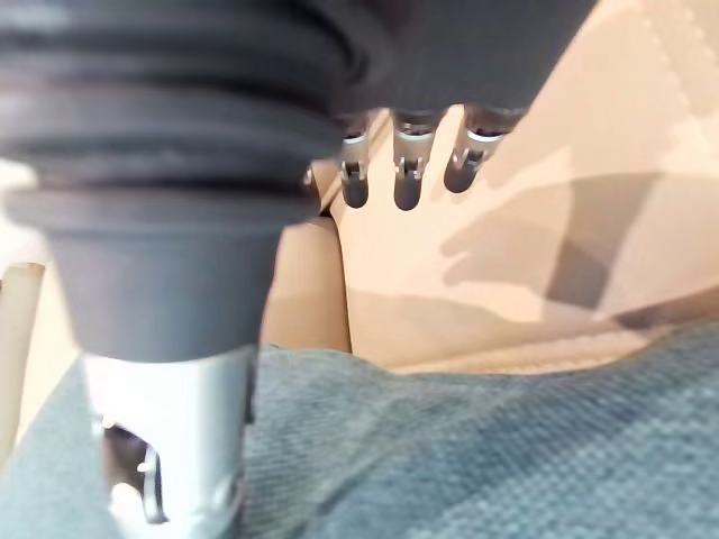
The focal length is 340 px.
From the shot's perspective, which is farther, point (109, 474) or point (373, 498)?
point (373, 498)

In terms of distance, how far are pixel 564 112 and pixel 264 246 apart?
0.439 ft

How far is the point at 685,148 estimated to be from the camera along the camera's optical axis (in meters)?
0.099

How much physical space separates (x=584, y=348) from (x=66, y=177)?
157 mm

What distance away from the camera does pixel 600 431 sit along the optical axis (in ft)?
0.280

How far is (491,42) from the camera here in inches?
2.76

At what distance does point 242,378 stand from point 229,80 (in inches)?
2.18

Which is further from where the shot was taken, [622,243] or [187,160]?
[622,243]

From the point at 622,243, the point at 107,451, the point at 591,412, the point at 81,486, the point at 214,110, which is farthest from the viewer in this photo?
the point at 81,486

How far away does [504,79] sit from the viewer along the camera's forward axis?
82mm

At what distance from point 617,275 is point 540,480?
0.077m

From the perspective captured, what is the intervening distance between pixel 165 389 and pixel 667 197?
14.7 centimetres

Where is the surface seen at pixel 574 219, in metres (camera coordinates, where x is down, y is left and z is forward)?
(-0.024, -0.087, 0.131)

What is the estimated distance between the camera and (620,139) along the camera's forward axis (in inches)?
4.51

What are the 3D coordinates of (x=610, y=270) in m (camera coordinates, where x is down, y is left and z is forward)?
(-0.004, -0.092, 0.120)

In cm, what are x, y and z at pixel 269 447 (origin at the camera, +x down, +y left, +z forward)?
(5.6, 2.7, 11.6)

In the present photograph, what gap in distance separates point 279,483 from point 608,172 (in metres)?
0.153

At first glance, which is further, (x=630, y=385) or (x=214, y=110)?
(x=630, y=385)

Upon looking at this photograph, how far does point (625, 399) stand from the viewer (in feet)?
0.293

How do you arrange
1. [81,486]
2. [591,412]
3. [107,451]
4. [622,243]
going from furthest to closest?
[81,486]
[622,243]
[591,412]
[107,451]

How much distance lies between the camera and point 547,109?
137 mm

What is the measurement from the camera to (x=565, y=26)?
6.8 cm

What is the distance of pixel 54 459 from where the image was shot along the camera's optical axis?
160 mm
